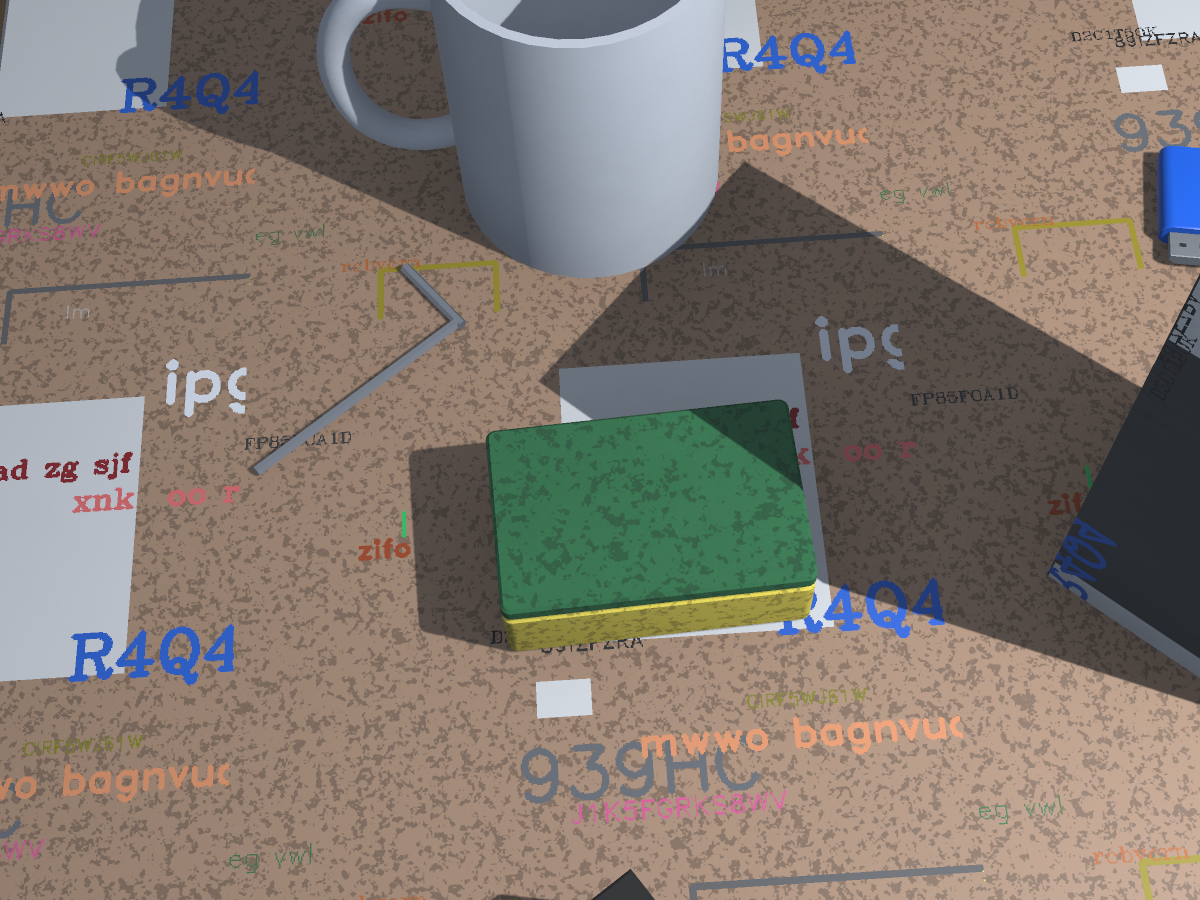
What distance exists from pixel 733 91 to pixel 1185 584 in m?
0.231

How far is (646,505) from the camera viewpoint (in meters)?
0.475

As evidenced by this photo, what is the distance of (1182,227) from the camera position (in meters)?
0.536

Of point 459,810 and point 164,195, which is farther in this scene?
point 164,195

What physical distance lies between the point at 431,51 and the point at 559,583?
0.722ft

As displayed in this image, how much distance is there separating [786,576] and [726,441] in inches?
1.74

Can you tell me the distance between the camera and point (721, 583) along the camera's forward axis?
1.521 ft

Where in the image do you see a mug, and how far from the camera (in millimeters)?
[563, 120], 475 millimeters

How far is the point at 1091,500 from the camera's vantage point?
447 mm

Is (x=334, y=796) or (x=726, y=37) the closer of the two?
(x=334, y=796)

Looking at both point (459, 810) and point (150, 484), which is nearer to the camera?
point (459, 810)

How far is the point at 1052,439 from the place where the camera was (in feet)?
1.689

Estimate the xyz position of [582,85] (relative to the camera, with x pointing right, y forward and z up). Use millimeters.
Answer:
(-5, 462, 98)

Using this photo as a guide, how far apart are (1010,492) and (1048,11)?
0.186 metres

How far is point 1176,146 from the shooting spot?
1.806ft

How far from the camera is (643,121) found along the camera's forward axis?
482mm

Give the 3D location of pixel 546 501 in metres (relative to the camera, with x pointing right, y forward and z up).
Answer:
(-0.015, 0.477, -0.014)

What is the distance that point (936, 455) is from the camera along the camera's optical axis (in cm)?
51.4
